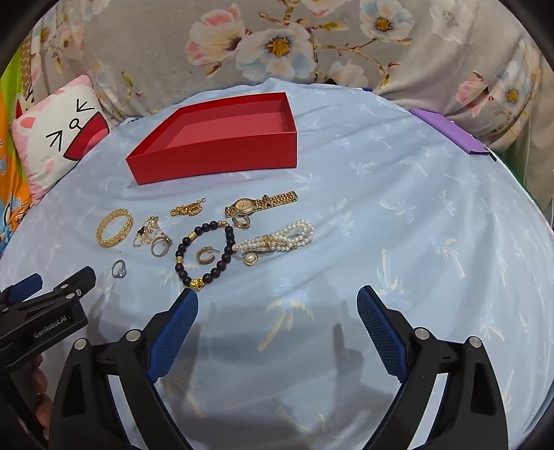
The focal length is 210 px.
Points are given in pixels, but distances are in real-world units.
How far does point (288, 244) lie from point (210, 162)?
158 mm

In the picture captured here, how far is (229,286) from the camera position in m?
0.160

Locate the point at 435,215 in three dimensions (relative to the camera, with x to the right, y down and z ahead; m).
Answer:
(0.181, -0.020, 0.200)

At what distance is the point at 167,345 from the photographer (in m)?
0.071

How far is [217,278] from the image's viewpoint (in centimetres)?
16.6

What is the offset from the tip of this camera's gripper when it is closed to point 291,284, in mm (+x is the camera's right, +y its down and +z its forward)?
(8, 2, 30)

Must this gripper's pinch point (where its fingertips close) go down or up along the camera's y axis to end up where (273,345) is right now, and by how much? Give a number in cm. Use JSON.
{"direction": "down", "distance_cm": 3.8}

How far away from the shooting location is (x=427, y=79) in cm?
39.5

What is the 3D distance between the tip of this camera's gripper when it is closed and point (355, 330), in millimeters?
60

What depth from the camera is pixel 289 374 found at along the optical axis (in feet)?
0.373

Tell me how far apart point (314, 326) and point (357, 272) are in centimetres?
5.7

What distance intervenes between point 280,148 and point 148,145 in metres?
0.224

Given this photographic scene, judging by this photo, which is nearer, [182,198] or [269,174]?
[182,198]

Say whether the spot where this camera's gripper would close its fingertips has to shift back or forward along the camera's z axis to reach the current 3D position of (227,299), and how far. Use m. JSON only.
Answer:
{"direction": "forward", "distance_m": 0.023}

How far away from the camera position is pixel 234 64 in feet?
1.522

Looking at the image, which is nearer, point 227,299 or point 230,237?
point 227,299

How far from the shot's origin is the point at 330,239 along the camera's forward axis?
18.6cm

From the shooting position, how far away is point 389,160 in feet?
0.929

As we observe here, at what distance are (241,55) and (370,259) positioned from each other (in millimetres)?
613

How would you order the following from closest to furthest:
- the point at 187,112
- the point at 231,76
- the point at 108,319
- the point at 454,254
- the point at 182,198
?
the point at 108,319
the point at 454,254
the point at 182,198
the point at 187,112
the point at 231,76

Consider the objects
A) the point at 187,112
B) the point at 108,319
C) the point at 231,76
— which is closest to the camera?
the point at 108,319

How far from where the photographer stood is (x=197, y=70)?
0.462m

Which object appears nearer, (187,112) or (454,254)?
(454,254)

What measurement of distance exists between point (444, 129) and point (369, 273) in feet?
1.810

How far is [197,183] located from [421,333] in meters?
0.270

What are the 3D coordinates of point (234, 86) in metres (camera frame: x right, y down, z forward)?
(-0.134, -0.442, 0.530)

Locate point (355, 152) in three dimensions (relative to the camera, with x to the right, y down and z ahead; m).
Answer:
(0.117, -0.122, 0.296)
